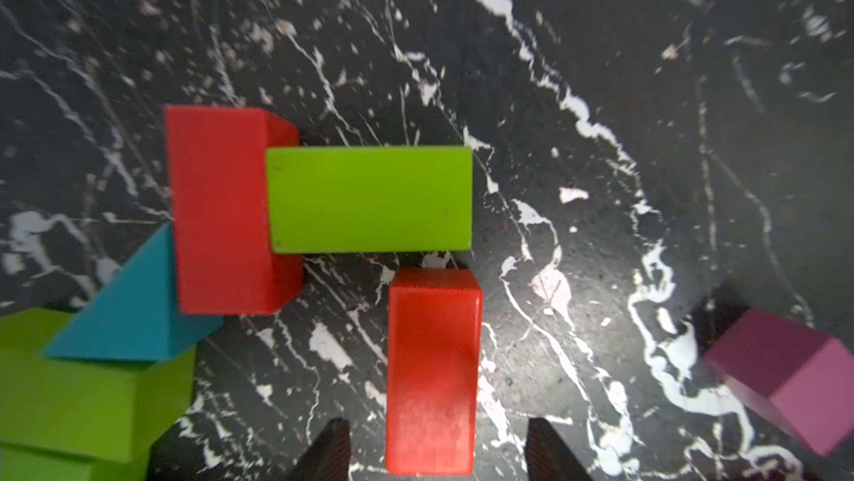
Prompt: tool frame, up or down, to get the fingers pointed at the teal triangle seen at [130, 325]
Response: Up

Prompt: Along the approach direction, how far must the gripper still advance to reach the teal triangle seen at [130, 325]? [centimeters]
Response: About 1.9 cm

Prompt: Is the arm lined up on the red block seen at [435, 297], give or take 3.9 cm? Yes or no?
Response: Yes

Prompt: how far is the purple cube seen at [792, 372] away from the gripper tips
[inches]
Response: About 4.7 in

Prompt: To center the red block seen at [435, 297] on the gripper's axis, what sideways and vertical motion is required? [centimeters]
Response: 0.1 cm left, 2.7 cm up

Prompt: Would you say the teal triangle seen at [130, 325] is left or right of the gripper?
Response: Left

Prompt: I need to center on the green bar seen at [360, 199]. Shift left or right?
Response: Left

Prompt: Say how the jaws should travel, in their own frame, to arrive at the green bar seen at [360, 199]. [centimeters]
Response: 2.3 cm left, 5.3 cm up, 3.4 cm forward

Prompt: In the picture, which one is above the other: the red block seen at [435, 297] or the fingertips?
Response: The red block seen at [435, 297]

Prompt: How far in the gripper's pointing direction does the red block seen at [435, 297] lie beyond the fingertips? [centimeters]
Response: About 2.5 cm

